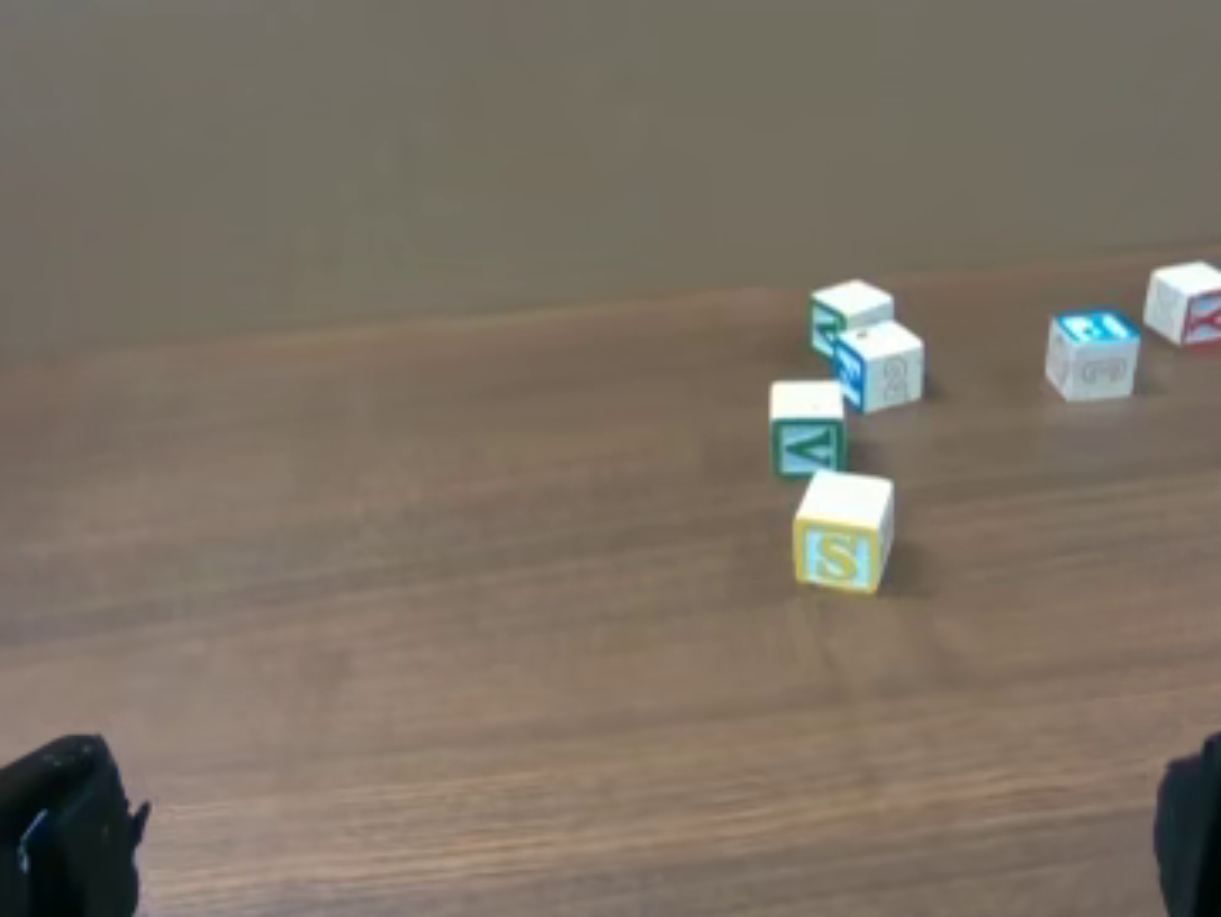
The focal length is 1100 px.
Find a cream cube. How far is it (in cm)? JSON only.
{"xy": [844, 517], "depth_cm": 38.0}
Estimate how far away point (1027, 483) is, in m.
0.439
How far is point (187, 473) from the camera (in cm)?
48.6
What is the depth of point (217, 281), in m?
0.600
